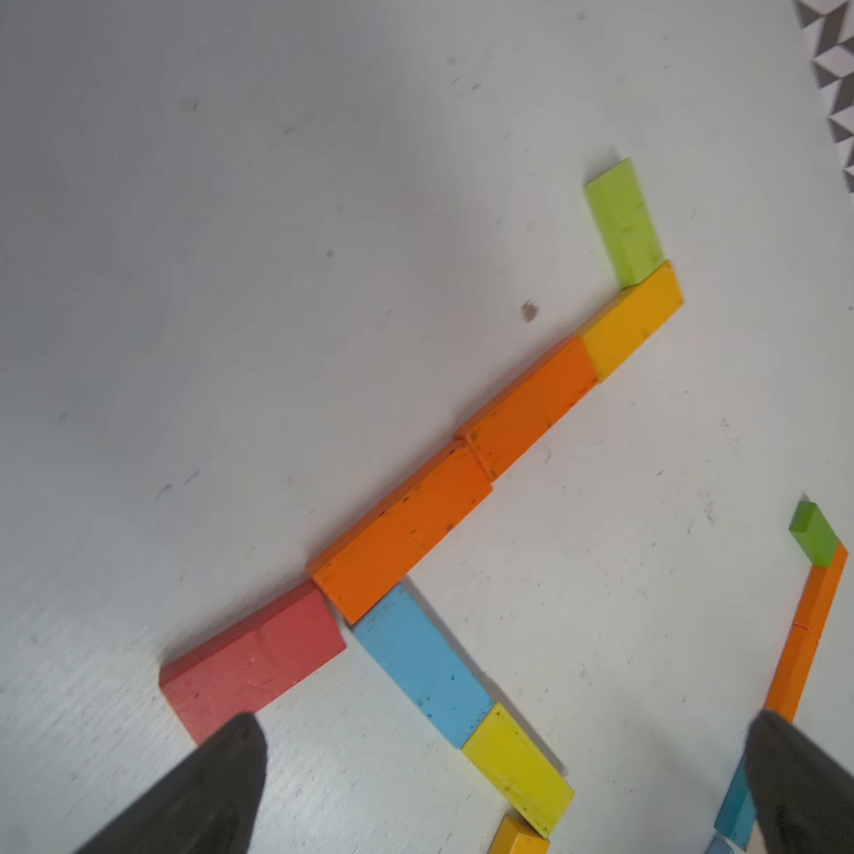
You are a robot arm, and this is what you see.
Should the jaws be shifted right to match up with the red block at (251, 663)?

No

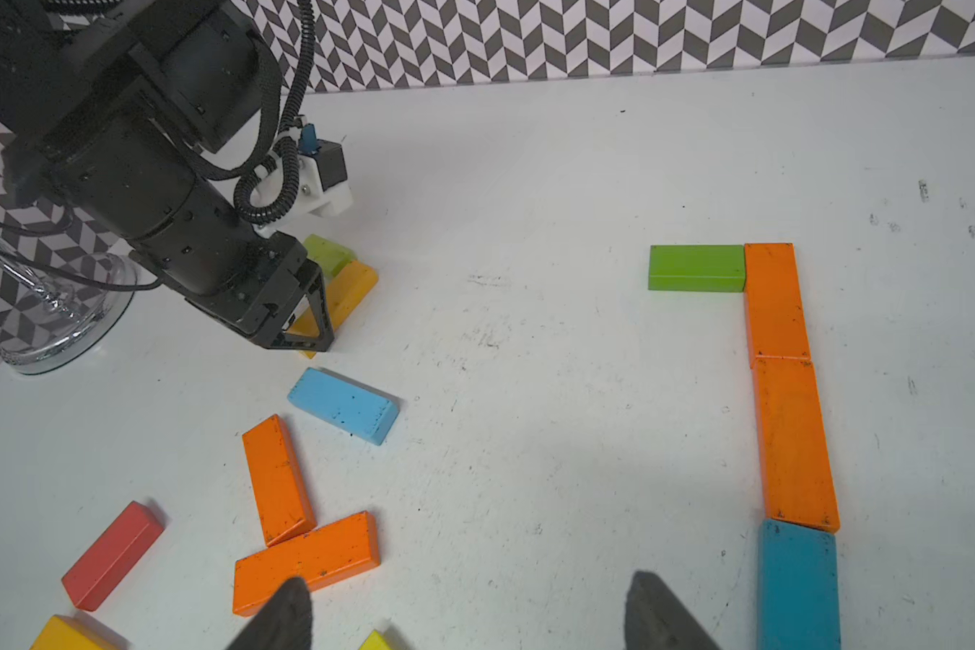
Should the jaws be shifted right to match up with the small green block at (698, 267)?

Yes

